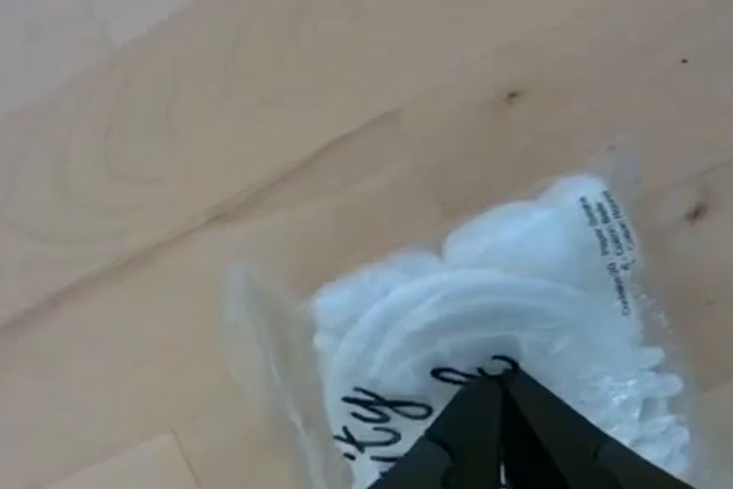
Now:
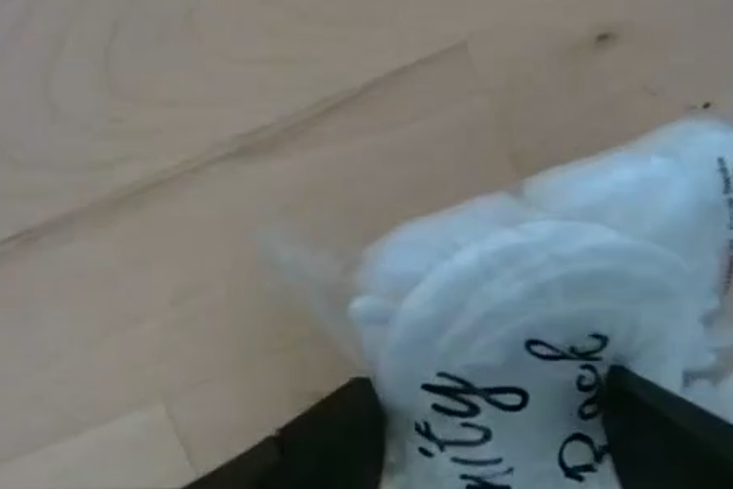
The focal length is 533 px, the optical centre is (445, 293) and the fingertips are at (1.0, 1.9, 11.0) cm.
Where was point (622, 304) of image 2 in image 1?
[522, 328]
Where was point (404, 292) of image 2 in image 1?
[346, 329]
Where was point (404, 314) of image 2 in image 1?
[343, 346]
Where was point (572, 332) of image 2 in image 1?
[479, 357]
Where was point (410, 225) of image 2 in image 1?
[348, 276]
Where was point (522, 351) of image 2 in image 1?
[431, 378]
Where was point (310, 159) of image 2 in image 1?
[274, 220]
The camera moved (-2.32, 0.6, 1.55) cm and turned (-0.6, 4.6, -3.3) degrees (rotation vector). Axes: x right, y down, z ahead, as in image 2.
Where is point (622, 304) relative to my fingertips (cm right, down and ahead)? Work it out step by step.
In image 1: (522, 328)
Lens distortion: small
With the camera's turn undone = (522, 328) rotated by (0.6, -4.6, 3.3) degrees = (477, 325)
Parallax in x = 477 − 622 = -145 px
Pixels from centre = 477 − 445 = 32 px
Depth = (focal length × move right − pixels from centre × move ahead) ÷ parallax = (533 × (-2.32) − 32 × 1.55) ÷ (-145) = (-1236.56 − 49.6) ÷ (-145) = -1286.16 ÷ (-145) = 8.9 cm
Right of the camera = (x − centre x) × depth ÷ focal length = (622 − 445) × 8.9 ÷ 533 = 3.0 cm
Down from the camera = (y − centre y) × depth ÷ focal length = (304 − 293) × 8.9 ÷ 533 = 0.2 cm
From the fingertips = (right, down, depth) − fingertips = (3.0, 0.2, 8.9) − (1.0, 1.9, 11.0) = (2.0, -1.7, -2.1) cm
Between the fingers? no
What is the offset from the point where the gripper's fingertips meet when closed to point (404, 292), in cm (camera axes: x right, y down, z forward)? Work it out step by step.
In image 1: (346, 329)
Lens distortion: small
With the camera's turn undone = (346, 329) rotated by (0.6, -4.6, 3.3) degrees = (299, 317)
Parallax in x = 299 − 404 = -105 px
Pixels from centre = 299 − 445 = -146 px
Depth = (focal length × move right − pixels from centre × move ahead) ÷ parallax = (533 × (-2.32) − (-146) × 1.55) ÷ (-105) = (-1236.56 − (-226.3)) ÷ (-105) = -1010.26 ÷ (-105) = 9.6 cm
Right of the camera = (x − centre x) × depth ÷ focal length = (404 − 445) × 9.6 ÷ 533 = -0.7 cm
Down from the camera = (y − centre y) × depth ÷ focal length = (292 − 293) × 9.6 ÷ 533 = 0.0 cm
From the fingertips = (right, down, depth) − fingertips = (-0.7, 0.0, 9.6) − (1.0, 1.9, 11.0) = (-1.7, -1.9, -1.4) cm
Between the fingers? no
